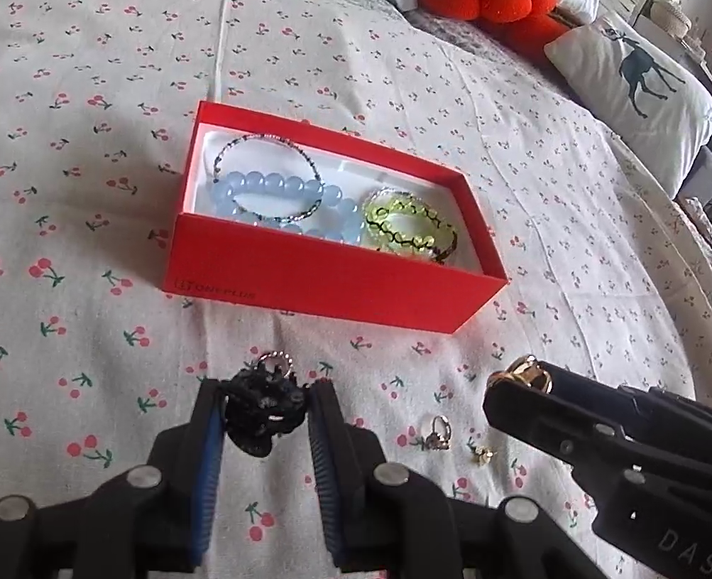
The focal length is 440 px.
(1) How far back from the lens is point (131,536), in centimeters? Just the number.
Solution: 5.6
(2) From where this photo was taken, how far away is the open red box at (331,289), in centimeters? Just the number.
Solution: 20.1
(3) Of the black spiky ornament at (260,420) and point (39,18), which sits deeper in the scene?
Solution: point (39,18)
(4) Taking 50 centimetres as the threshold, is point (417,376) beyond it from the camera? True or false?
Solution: false
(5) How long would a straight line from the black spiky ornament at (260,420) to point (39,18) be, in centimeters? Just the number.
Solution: 37.3
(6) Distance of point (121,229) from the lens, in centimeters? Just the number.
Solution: 19.0
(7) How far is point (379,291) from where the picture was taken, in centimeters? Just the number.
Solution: 20.7
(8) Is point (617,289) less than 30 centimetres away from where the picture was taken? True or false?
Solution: false
